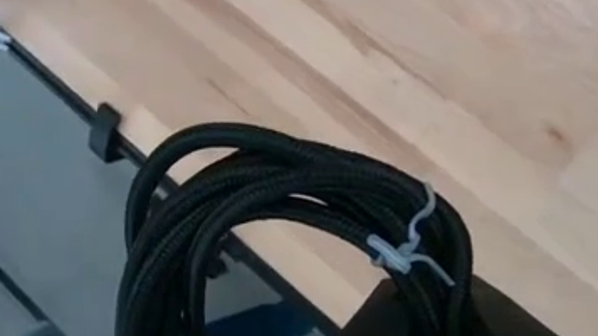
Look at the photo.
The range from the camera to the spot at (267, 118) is 487 mm.
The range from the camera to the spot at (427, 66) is 401 mm.
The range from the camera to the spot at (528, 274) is 395 mm.
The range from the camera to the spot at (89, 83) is 593 mm.
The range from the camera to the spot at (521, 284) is 400 mm.
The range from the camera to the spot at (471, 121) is 392 mm.
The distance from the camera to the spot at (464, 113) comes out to 394 mm.
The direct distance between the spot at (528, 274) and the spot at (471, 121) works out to 126 mm.
